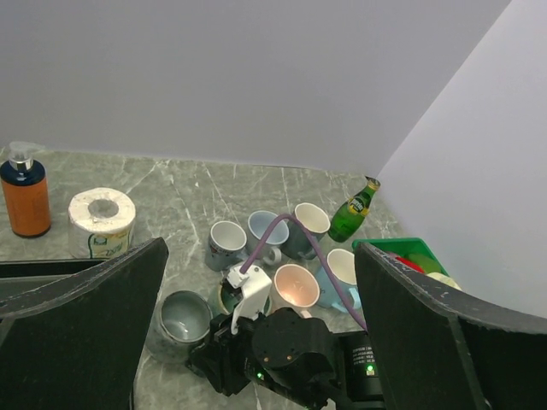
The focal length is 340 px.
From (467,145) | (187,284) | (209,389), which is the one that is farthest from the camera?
(467,145)

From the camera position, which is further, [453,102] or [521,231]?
[453,102]

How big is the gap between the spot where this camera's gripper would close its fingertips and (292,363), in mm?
190

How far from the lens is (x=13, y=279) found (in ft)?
1.671

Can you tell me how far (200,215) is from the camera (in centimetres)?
74.6

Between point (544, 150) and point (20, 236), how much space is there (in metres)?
1.061

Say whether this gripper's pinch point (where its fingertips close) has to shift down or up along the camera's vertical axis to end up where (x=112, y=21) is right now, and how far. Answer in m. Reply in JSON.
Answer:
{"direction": "up", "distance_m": 0.341}

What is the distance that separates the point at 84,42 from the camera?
1.927 feet

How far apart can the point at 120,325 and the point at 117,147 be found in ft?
2.486

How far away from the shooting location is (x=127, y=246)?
58.9cm

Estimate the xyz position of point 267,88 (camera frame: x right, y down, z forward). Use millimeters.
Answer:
(-12, -278, 780)

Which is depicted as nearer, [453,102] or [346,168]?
[453,102]

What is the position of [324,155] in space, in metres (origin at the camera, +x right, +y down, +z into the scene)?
(0.160, -0.158, 1.028)

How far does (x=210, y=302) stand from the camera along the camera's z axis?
0.546 m

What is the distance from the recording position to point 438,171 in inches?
37.81

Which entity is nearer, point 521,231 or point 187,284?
point 187,284

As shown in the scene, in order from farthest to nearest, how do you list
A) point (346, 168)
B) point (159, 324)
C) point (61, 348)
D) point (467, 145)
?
point (346, 168) → point (467, 145) → point (159, 324) → point (61, 348)

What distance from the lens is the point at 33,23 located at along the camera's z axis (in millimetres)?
543

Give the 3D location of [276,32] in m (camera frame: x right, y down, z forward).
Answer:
(0.009, -0.360, 0.686)

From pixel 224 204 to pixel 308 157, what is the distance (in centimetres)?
34.3

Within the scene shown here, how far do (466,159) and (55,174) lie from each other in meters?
0.986

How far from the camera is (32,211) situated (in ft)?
1.730

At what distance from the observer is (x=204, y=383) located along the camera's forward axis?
511 mm

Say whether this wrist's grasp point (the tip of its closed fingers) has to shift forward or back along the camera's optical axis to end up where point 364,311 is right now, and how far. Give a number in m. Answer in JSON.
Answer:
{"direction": "back", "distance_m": 0.018}

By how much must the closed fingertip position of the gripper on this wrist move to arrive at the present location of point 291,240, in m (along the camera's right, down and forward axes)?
(0.046, 0.053, 0.568)

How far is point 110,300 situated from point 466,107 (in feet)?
3.337

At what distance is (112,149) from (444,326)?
82.7cm
